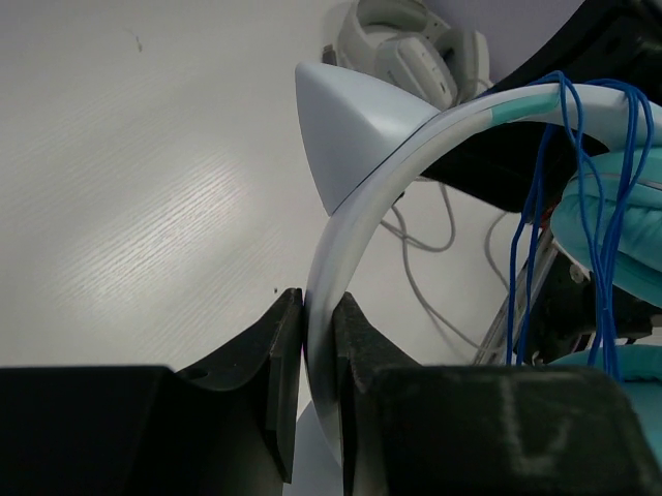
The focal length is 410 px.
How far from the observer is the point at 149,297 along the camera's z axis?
34.8 cm

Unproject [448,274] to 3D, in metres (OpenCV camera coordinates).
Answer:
(0.142, 0.025, 0.501)

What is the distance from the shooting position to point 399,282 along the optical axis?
46.6 centimetres

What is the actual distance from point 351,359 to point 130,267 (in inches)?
12.61

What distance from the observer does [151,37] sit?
42.7 cm

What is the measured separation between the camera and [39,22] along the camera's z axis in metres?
0.382

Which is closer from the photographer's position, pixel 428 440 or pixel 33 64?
pixel 428 440

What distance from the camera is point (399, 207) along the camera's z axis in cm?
50.0

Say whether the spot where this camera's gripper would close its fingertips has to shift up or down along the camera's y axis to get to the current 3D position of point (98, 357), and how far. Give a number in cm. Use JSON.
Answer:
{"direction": "down", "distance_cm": 6.6}

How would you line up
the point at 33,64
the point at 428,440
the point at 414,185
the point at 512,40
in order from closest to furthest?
the point at 428,440, the point at 33,64, the point at 414,185, the point at 512,40

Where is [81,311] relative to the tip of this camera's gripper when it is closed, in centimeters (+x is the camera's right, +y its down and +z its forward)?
(-19.7, 3.0, 17.3)

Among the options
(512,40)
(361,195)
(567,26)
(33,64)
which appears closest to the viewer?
(361,195)

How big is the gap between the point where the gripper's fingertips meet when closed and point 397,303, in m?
0.317

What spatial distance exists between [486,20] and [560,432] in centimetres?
74.8

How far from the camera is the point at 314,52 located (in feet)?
1.715

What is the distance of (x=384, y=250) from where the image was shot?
1.542 ft

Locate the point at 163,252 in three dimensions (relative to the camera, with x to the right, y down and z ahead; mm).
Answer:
(-154, -1, 364)

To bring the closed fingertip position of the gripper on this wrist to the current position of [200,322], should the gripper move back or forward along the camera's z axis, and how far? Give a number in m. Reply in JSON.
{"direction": "forward", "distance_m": 0.209}

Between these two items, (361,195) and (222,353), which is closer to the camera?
(222,353)

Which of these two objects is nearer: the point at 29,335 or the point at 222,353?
the point at 222,353

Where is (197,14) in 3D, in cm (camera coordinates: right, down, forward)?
(-15.8, -27.6, 46.2)

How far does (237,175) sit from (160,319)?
164 mm

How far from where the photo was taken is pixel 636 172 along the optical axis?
12.4cm

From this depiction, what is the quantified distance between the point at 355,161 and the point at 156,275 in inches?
11.31

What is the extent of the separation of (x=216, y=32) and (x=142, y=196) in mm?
229

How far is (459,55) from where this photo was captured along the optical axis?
1.724 feet

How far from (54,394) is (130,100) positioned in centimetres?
43.6
